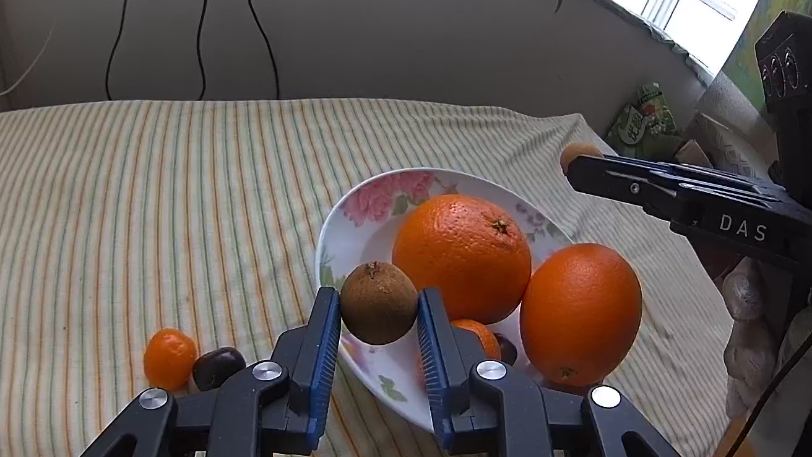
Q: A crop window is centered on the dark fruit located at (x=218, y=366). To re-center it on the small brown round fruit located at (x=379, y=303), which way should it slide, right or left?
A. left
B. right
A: B
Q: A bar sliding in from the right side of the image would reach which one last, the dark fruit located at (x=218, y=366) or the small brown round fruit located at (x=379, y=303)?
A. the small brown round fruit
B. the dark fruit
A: B
